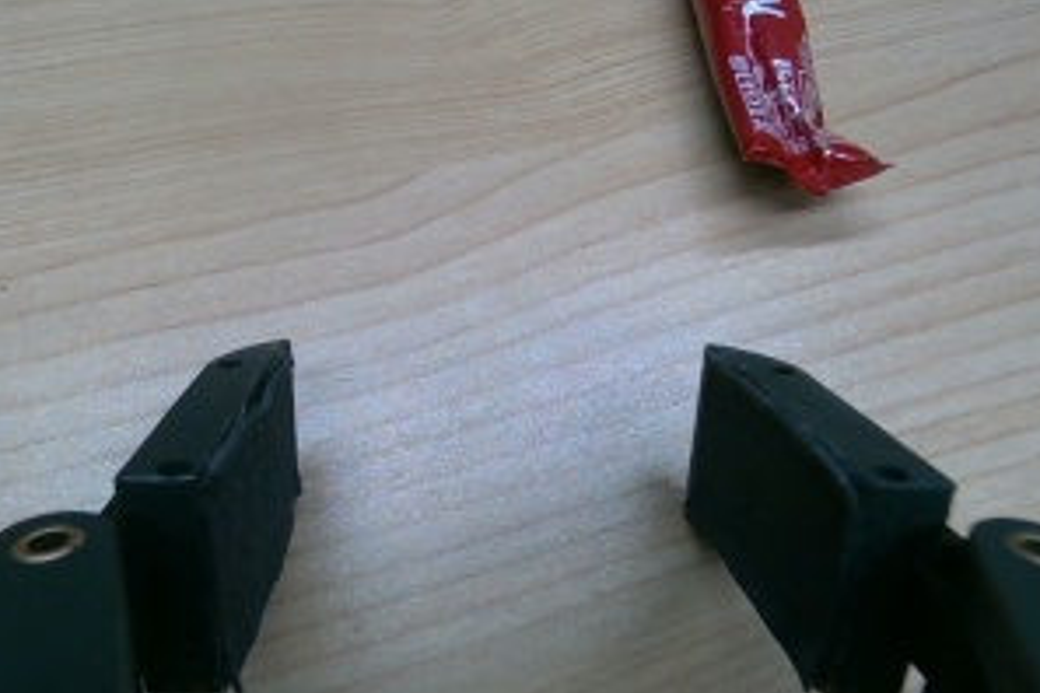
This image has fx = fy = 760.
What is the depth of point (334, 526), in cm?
10.8
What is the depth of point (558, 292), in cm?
12.9
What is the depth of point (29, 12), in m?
0.164
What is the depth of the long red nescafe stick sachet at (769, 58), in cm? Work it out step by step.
Actual span ≈ 1.7 cm
Opposite edges: (715, 82), (805, 43)
Span in the image = sqrt((805 - 715)^2 + (82 - 43)^2) = 98 px
Distance from the camera = focal length * actual span / span in the image = 760 * 1.7 / 98 = 13.2 cm
